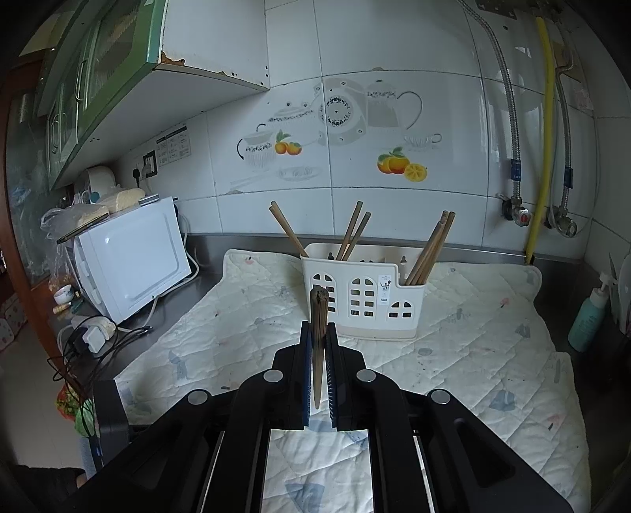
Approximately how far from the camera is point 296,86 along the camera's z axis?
41.3cm

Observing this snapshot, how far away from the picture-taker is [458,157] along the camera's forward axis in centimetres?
37.2

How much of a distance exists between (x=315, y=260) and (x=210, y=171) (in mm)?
443

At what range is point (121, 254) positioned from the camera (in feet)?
1.459

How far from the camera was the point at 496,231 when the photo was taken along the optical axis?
0.400 meters

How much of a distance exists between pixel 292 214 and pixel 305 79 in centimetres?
31.9

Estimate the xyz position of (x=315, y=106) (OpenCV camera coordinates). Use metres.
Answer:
(0.002, -0.337, 0.424)

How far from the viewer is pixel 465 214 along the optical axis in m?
0.415

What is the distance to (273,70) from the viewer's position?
1.331 ft

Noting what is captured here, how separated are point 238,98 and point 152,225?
0.383 metres

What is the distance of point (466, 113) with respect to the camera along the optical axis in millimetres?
325

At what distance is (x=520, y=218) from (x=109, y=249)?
2.778ft

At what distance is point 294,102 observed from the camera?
0.432 m

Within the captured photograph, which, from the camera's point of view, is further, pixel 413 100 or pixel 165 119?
pixel 165 119

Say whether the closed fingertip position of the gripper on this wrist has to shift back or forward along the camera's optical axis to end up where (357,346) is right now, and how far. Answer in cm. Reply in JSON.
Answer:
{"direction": "forward", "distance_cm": 25.0}

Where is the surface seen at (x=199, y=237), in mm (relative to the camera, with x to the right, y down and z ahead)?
(-348, -94, 674)

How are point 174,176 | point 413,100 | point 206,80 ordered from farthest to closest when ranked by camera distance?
point 174,176, point 413,100, point 206,80

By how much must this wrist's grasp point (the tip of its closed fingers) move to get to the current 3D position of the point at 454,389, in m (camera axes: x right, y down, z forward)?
(0.195, 0.132, 0.138)

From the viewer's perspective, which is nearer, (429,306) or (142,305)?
(429,306)

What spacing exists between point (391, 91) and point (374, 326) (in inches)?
17.28

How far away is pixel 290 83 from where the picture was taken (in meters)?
0.414

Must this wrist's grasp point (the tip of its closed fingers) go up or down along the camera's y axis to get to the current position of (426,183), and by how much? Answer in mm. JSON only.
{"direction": "up", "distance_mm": 204}

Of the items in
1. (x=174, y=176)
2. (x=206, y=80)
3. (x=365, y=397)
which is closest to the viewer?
(x=365, y=397)

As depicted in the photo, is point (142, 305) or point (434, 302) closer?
point (434, 302)

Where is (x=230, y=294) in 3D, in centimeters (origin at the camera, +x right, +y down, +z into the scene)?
(-20.5, 6.2, 56.2)

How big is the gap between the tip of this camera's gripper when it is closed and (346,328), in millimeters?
280

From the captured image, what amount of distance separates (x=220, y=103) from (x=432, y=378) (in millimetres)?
714
